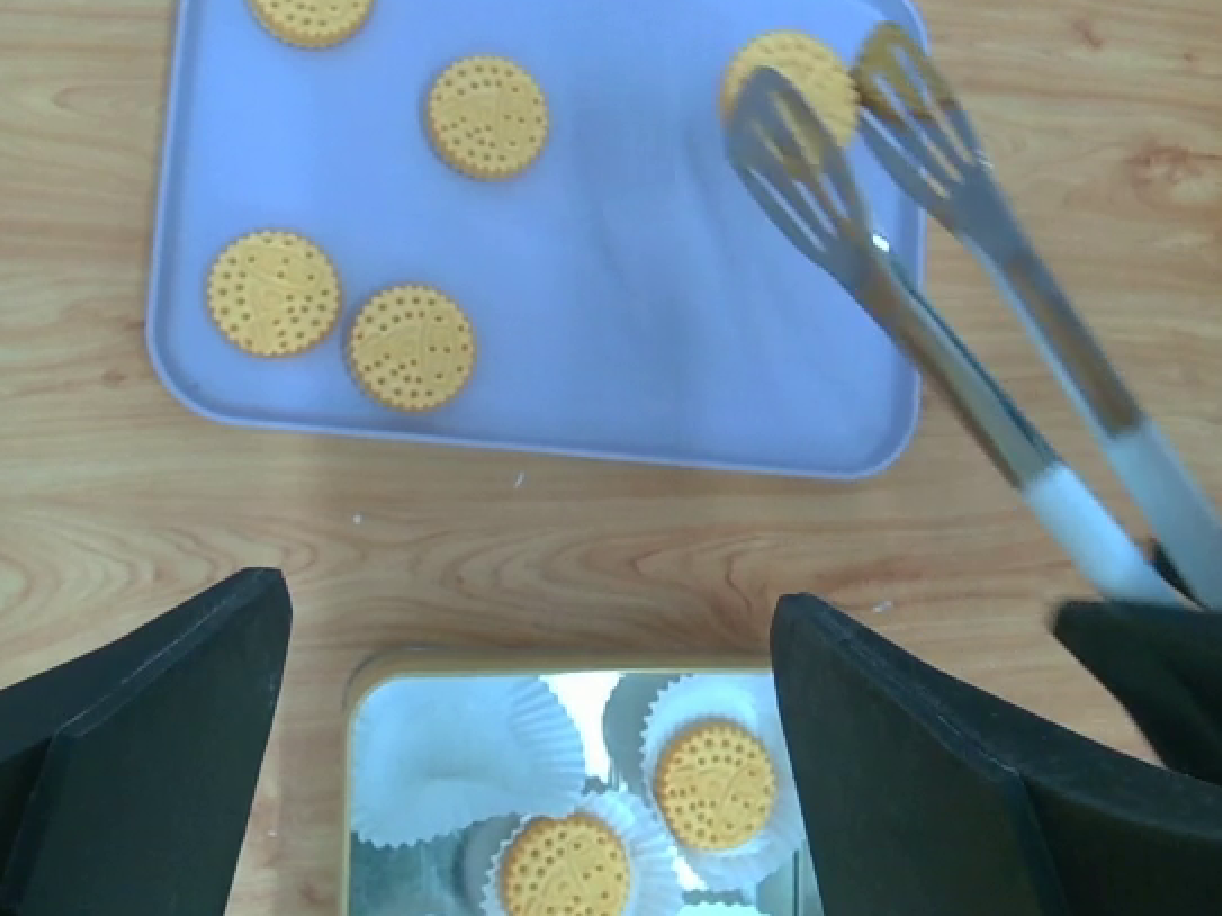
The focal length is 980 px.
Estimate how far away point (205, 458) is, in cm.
36.0
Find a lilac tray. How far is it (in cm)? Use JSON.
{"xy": [683, 347], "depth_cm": 39.8}
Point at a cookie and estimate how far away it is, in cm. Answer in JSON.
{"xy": [482, 97], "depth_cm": 38.1}
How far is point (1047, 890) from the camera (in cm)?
7.0
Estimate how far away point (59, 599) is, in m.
0.347
